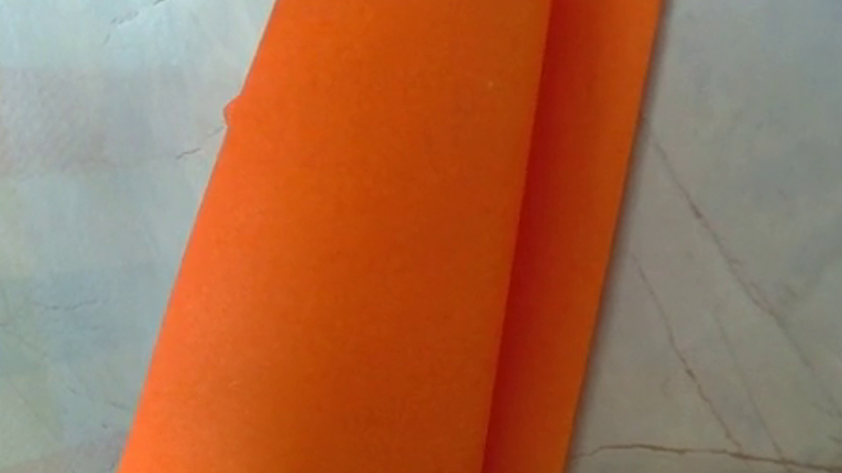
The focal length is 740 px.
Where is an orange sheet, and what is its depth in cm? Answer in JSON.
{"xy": [319, 411], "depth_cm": 8.6}
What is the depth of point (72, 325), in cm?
19.3
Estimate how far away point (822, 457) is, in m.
0.07
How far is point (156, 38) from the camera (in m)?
0.13
